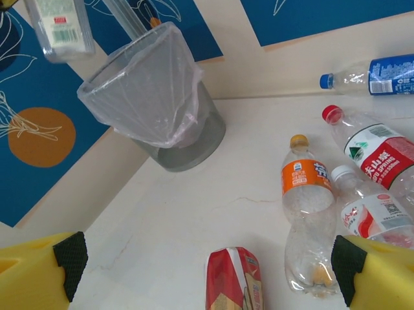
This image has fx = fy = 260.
How far must I translate sideways so my jaws align with the orange-label bottle near (307, 200)? Reply in plain English.
The lateral move that lines the hand up with the orange-label bottle near (307, 200) is 13.2 cm right.
Estimate the sideways and vertical offset of the crushed red bottle near (232, 277) from the gripper's line of sight. Reply in plain English.
Relative to where the gripper currently aims, the crushed red bottle near (232, 277) lies 3.0 cm right and 20.4 cm down.
Which way is the bin near (155, 97) from the gripper, left or right? Reply in plain English.
Horizontally, the bin near (155, 97) is offset from the gripper to the left.
